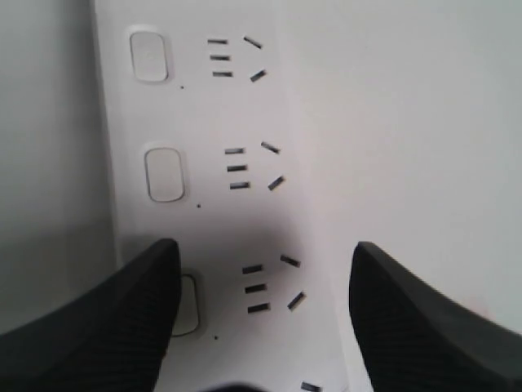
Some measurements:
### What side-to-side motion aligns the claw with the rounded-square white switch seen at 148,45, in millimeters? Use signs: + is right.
-38

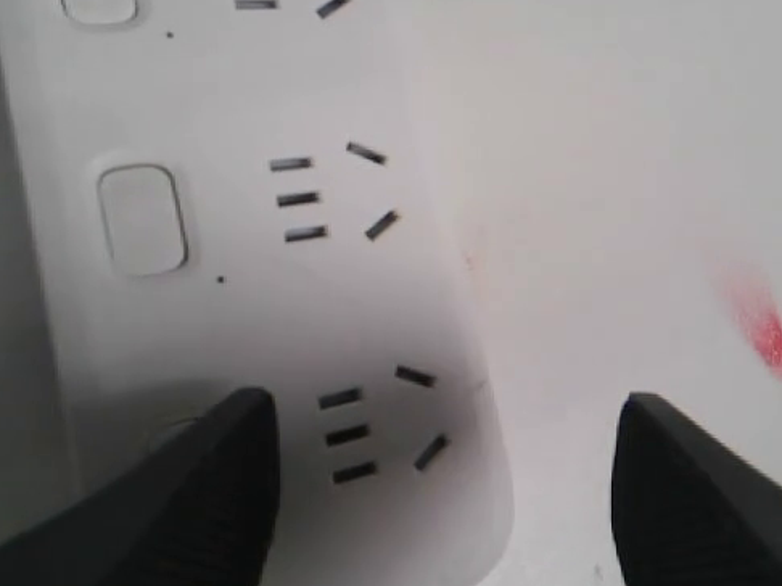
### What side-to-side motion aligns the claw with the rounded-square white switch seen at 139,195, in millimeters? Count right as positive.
-48

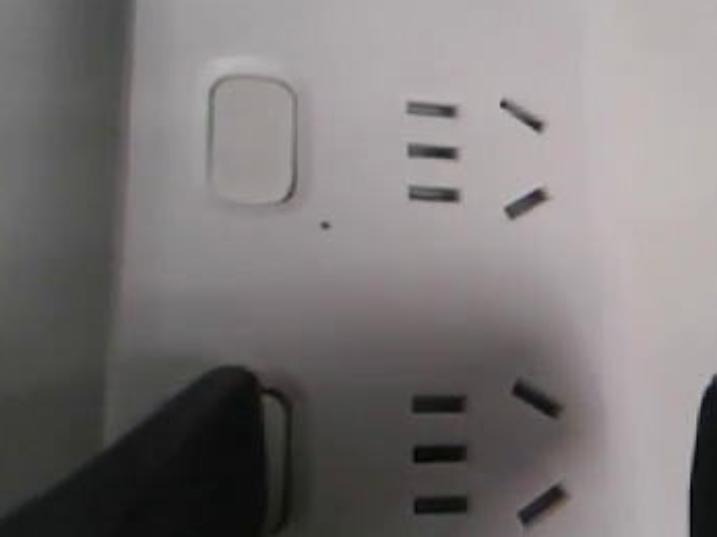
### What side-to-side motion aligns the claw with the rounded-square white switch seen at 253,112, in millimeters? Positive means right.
-28

